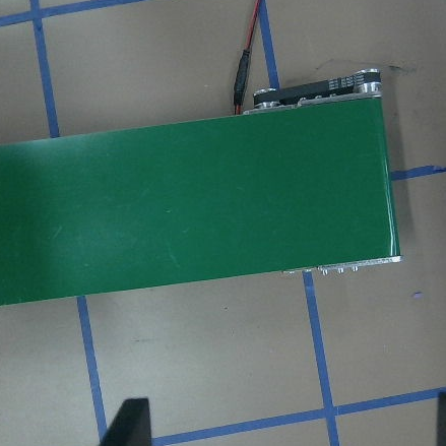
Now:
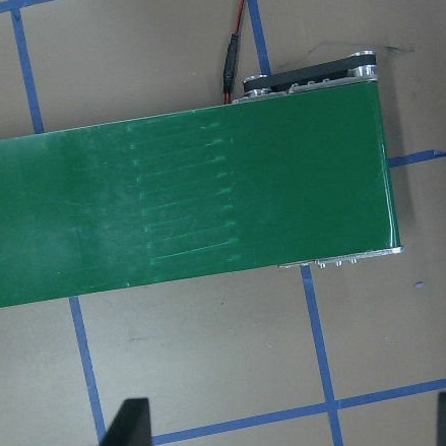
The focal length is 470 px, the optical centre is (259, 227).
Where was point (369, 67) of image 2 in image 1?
[374, 84]
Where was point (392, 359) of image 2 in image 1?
[390, 366]
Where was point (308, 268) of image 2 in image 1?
[310, 275]
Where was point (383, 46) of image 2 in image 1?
[387, 65]
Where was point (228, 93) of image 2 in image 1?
[238, 105]
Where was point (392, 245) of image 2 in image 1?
[392, 254]
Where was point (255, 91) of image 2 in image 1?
[264, 104]
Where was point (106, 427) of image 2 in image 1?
[107, 427]
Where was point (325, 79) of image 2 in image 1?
[332, 94]
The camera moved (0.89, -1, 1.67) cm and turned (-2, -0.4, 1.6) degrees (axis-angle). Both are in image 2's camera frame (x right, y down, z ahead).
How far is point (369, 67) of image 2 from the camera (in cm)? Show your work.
Match in image 1: (374, 84)
Lens distortion: small
With the camera's turn undone = (374, 84) rotated by (2, 0.4, -1.6) degrees = (375, 62)
Disparity in x = 375 - 369 = 6 px, too small to triangulate
Estimated depth ≈ 41.2 cm
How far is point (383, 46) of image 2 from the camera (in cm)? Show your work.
Match in image 1: (387, 65)
Lens distortion: small
With the camera's turn undone = (387, 65) rotated by (2, 0.4, -1.6) degrees = (387, 42)
Disparity in x = 387 - 383 = 4 px, too small to triangulate
Estimated depth ≈ 48.1 cm
